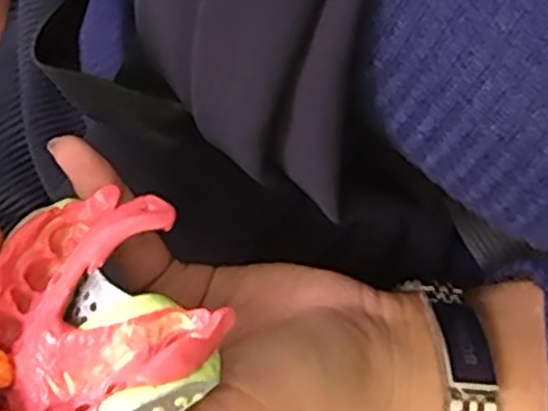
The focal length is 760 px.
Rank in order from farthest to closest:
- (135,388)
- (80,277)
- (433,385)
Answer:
(433,385) > (80,277) > (135,388)

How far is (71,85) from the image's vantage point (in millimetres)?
271

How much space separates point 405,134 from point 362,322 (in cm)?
5.6

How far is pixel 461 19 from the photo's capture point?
0.531 feet

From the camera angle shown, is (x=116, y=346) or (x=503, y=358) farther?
(x=503, y=358)

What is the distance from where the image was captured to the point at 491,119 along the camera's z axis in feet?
0.550

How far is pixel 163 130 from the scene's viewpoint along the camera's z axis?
262 millimetres

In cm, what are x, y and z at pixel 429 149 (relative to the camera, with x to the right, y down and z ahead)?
(3.7, -1.4, 19.0)

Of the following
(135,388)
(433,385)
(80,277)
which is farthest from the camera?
(433,385)

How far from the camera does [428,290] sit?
232 mm

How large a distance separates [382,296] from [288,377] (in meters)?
0.057

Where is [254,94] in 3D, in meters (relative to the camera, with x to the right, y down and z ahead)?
(-0.005, -0.027, 0.187)

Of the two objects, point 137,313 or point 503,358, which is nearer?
point 137,313

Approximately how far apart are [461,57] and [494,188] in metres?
0.034

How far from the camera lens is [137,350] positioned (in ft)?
0.562

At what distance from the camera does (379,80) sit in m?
0.185

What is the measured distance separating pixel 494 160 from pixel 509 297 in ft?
0.266

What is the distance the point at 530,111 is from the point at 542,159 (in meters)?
0.012

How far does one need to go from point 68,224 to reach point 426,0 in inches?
4.40

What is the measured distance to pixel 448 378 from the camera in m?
0.211

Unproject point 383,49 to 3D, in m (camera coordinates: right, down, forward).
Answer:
(0.025, -0.036, 0.177)

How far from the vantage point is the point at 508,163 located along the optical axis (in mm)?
172
